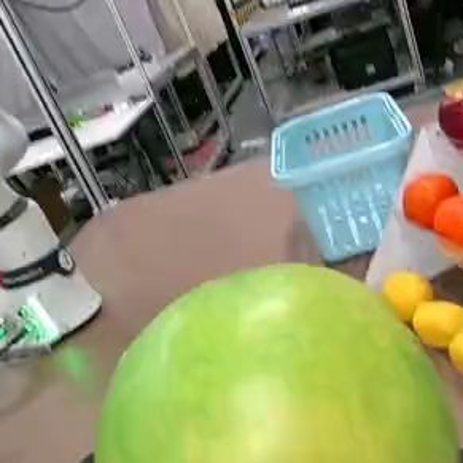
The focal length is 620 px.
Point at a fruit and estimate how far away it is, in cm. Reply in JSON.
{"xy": [277, 447], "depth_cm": 10.4}
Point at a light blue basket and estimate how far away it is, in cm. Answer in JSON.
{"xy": [341, 169], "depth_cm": 91.4}
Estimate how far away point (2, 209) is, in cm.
98.9
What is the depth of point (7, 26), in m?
1.53
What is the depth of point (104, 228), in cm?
154.8
